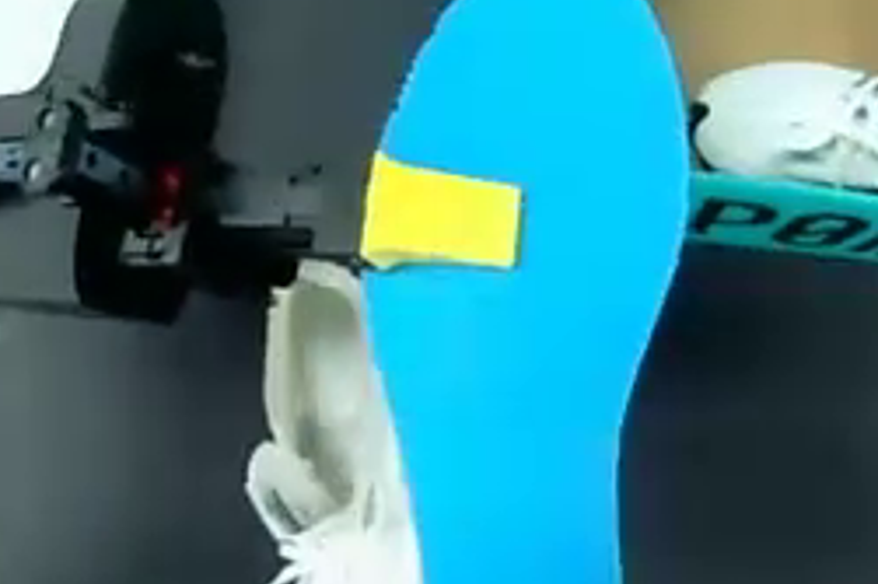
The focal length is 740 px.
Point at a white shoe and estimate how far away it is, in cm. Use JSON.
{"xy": [816, 124], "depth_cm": 42.5}
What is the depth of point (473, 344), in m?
0.20
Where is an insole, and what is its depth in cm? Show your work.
Location: (547, 89)
Opposite edges: (374, 347), (631, 379)
Apparent span = √((631 − 374)² + (379 − 347)²) = 259 px
True span ≈ 7.0 cm
Distance = focal length × true span ÷ apparent span = 740 × 7.0 ÷ 259 = 20.0 cm
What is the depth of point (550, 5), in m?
0.20
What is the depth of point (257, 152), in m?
0.54
